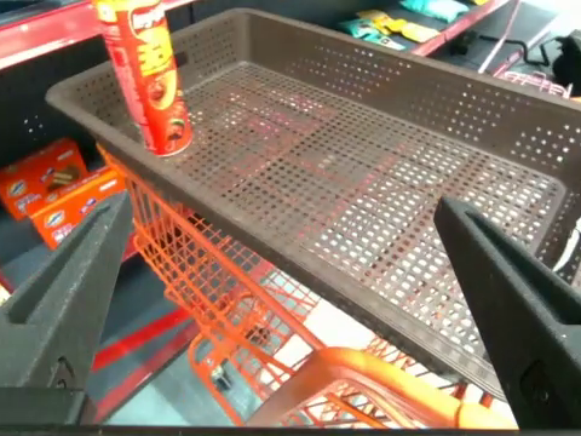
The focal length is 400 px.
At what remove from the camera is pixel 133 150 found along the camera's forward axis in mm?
372

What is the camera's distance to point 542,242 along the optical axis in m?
0.41

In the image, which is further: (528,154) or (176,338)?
(176,338)

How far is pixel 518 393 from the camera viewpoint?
8.9cm

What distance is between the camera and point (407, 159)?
49.4cm

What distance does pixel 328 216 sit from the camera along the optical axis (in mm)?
431

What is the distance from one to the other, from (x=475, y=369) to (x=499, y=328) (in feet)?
0.56

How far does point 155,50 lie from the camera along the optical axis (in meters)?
0.39

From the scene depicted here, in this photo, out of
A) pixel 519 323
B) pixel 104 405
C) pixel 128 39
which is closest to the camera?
pixel 519 323

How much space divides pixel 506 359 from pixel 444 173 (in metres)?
0.41

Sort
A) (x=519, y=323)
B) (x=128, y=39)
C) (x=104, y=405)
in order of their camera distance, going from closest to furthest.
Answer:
1. (x=519, y=323)
2. (x=128, y=39)
3. (x=104, y=405)

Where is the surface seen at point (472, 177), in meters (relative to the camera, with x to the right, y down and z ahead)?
(0.209, -0.047, 0.473)

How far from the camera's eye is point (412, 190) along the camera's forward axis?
0.46m

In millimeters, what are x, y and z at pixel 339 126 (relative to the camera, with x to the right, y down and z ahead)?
(64, -122, 533)

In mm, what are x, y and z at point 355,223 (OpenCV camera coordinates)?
(67, 6, 427)

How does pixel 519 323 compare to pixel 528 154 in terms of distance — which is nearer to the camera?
pixel 519 323

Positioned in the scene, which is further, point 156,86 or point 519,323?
point 156,86

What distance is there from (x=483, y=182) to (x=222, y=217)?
314 mm

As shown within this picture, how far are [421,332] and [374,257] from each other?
149 millimetres

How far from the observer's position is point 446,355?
0.808ft

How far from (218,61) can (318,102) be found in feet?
0.59

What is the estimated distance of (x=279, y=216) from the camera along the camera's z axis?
0.43 metres

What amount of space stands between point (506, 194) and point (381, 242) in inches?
6.36
